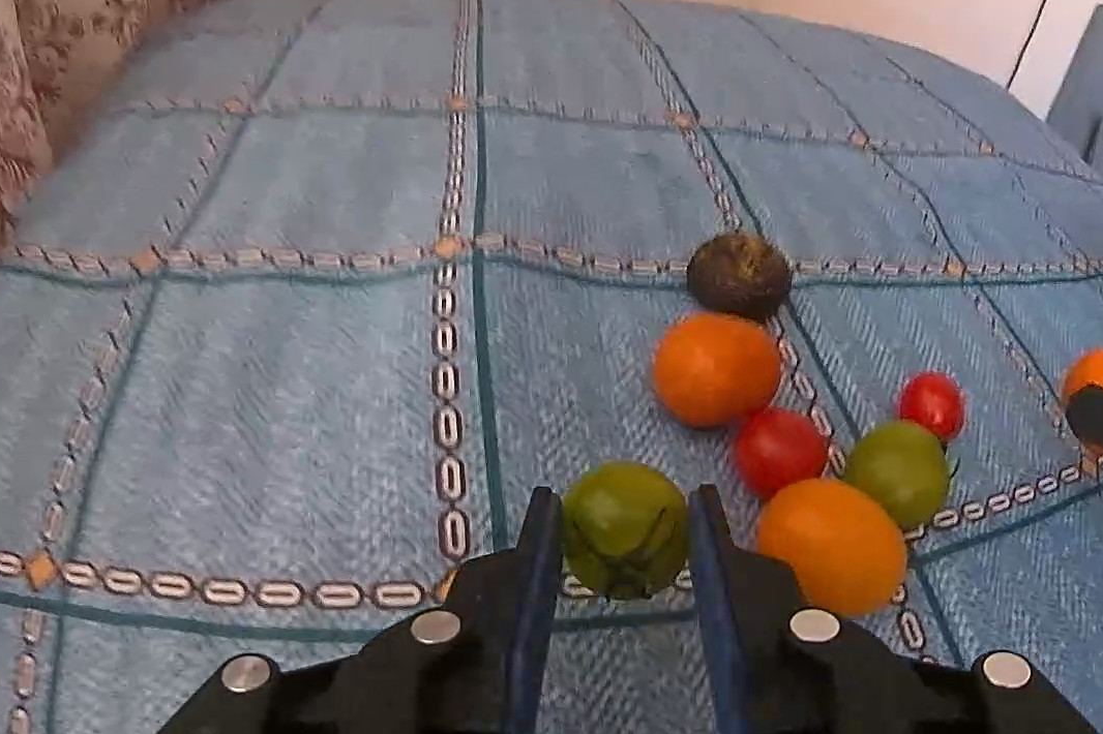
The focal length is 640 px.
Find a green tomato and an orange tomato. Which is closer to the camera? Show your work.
Green tomato: pixel (625, 530), depth ~ 11.5 cm
Orange tomato: pixel (833, 543), depth ~ 15.2 cm
Depths: 11.5 < 15.2
Answer: green tomato
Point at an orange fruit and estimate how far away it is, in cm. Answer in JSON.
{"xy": [714, 367], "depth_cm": 18.7}
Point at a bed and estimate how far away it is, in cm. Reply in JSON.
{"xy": [298, 302], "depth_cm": 20.1}
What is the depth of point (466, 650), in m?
0.07
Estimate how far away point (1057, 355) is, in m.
0.27
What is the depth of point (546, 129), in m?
0.31
